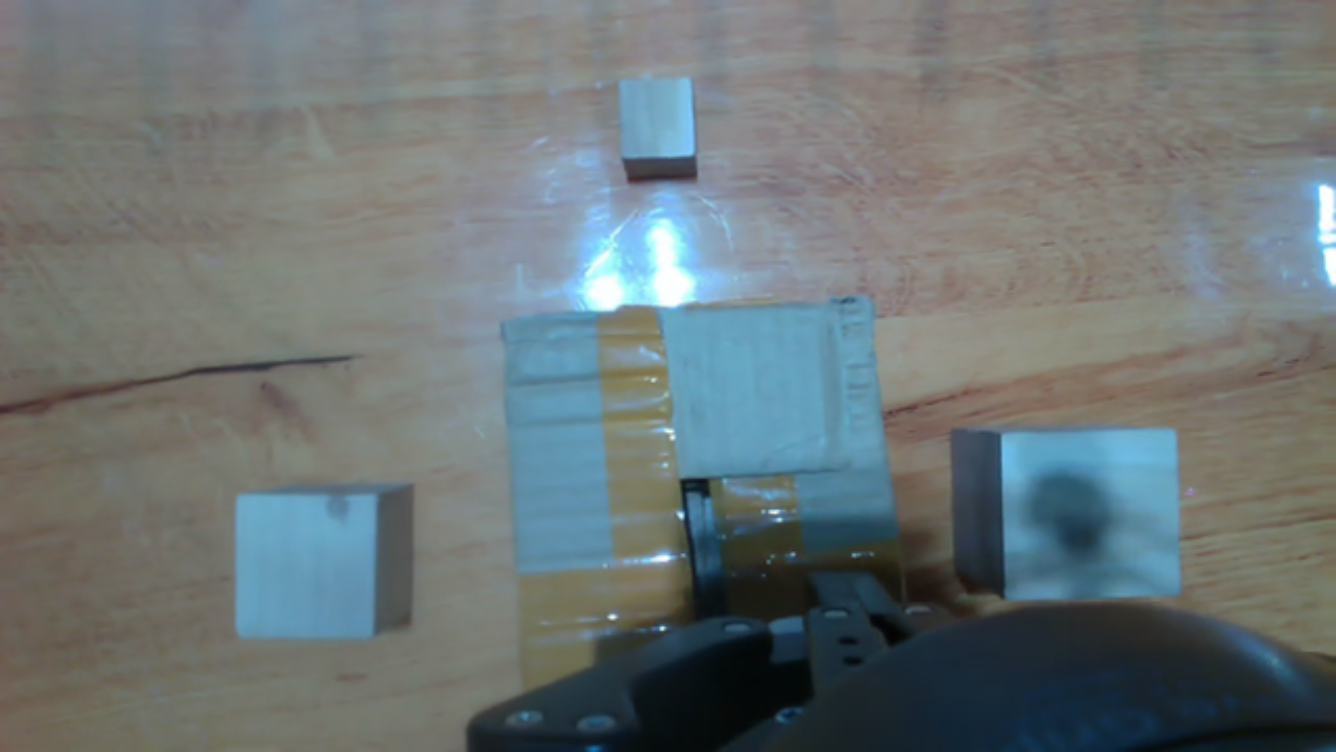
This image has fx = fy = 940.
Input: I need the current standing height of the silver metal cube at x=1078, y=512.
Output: 6.1 cm
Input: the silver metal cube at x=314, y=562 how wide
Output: 6.1 cm
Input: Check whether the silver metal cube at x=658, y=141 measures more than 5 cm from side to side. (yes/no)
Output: no
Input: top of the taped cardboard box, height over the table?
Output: 11.5 cm
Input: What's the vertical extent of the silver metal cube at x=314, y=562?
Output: 4.8 cm
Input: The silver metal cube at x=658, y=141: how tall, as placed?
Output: 2.9 cm
